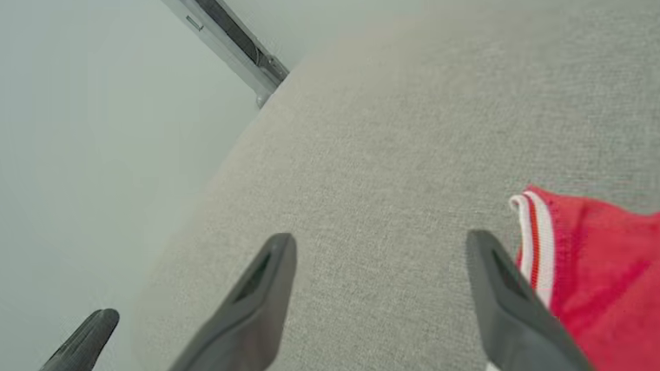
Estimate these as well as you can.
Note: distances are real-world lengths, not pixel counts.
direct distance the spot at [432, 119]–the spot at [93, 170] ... 79.4 cm
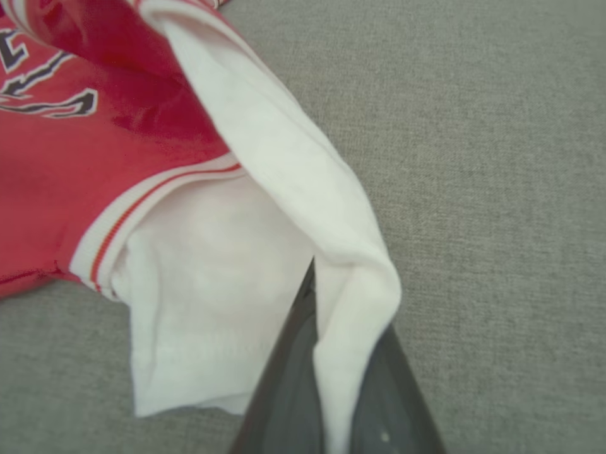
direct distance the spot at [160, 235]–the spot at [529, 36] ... 21.3 cm
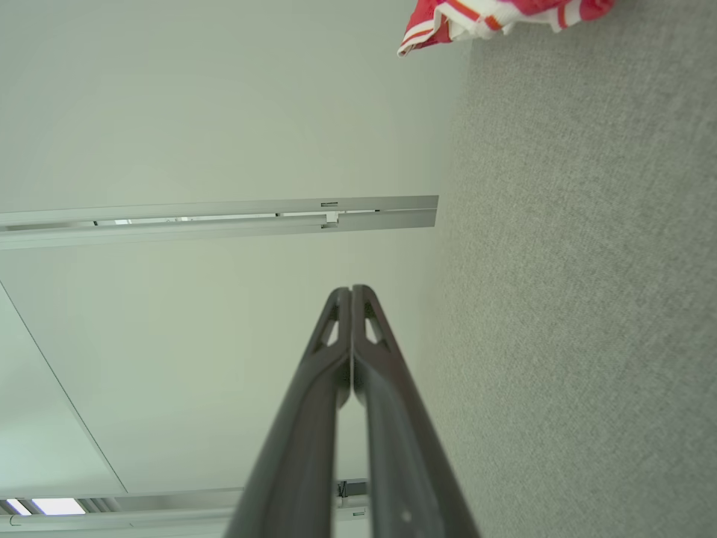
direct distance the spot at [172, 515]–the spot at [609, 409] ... 156.9 cm
